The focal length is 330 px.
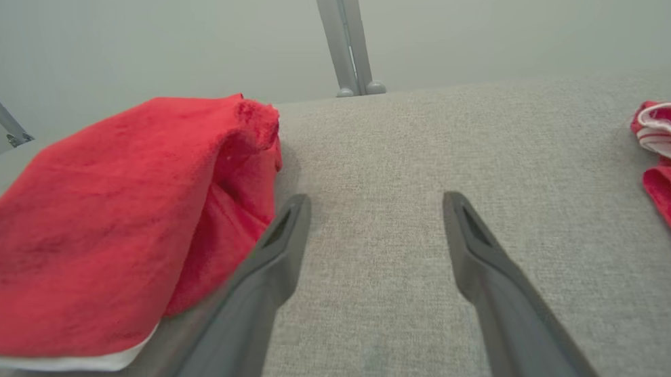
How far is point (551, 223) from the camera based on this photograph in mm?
179

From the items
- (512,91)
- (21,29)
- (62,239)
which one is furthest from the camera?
(21,29)

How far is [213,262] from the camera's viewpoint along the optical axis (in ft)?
0.617

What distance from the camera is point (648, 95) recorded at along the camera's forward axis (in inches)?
9.83

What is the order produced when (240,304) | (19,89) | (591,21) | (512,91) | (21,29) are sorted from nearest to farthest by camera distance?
(240,304)
(512,91)
(591,21)
(21,29)
(19,89)

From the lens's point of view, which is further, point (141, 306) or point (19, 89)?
point (19, 89)

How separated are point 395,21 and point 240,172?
525 millimetres

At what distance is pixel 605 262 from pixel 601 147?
0.328ft

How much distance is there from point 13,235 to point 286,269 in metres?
0.136

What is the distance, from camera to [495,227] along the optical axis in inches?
7.32

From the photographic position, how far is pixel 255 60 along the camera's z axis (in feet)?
2.297

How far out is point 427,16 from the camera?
0.575 metres

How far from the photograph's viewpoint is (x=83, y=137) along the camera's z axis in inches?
6.31

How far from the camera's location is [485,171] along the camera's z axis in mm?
221

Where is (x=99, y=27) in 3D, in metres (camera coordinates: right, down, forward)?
(-0.503, -0.344, 0.724)

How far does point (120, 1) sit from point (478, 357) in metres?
0.853

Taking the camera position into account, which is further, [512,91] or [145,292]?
[512,91]

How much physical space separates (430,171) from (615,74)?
0.767 feet

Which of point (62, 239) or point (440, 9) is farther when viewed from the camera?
point (440, 9)

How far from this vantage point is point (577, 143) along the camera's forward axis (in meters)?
0.222

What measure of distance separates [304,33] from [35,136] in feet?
2.948

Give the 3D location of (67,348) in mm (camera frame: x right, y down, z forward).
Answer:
(-115, 69, 150)

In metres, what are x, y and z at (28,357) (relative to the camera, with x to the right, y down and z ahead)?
(-0.132, 0.072, 0.149)
